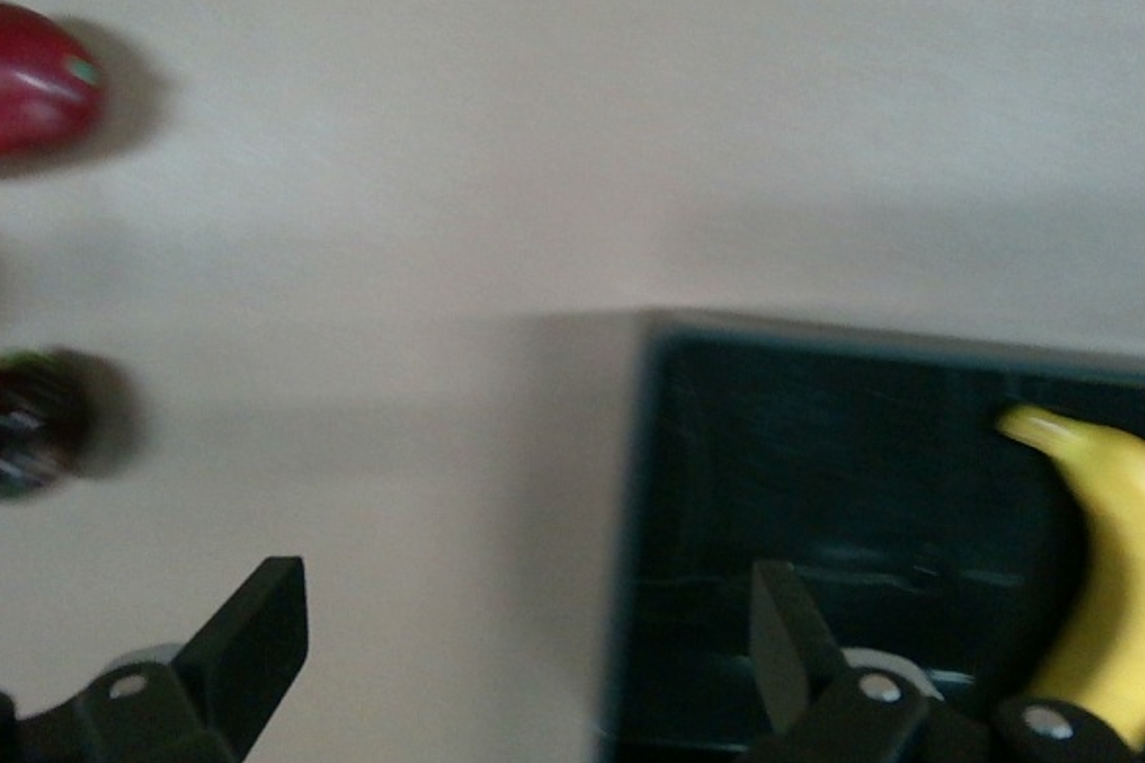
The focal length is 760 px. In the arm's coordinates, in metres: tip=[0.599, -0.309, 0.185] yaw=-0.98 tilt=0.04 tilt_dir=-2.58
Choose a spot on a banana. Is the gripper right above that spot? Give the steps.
Banana: at (1122, 656)
Where the gripper would land: (554, 395)
Gap right in the image ≈ 0.250 m
Gap up in the image ≈ -0.116 m
Image right, in the arm's axes = (cos(yaw), sin(yaw)) = (cos(-0.98), sin(-0.98)) = (0.557, -0.830)
Image up, in the arm's axes = (-sin(yaw), cos(yaw)) = (0.830, 0.557)
Move = gap right · image right + gap up · image up = 0.250 · (0.557, -0.830) + (-0.116) · (0.830, 0.557) = (0.043, -0.272) m
Target = tip + move = (0.599, -0.309) + (0.043, -0.272) = (0.642, -0.581) m
Distance to move = √(0.043² + (-0.272)²) = 0.275 m
Lined up (within 0.02 m)? 0.275 ≥ 0.02, so no
